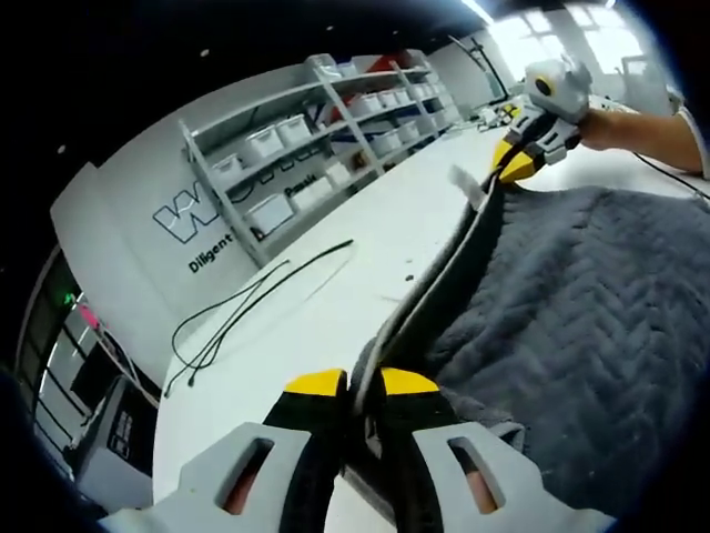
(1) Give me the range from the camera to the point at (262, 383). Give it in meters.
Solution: The depth is 0.231 meters.
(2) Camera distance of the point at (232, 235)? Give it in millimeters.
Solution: It's roughly 2124 millimeters from the lens.
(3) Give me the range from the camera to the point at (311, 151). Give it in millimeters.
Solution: Looks like 2606 millimeters.
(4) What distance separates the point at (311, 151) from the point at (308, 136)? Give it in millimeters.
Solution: I'd say 728 millimeters.
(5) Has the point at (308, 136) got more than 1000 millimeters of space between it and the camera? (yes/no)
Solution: yes
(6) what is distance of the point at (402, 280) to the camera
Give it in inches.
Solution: The camera is 10.3 inches from the point at (402, 280).
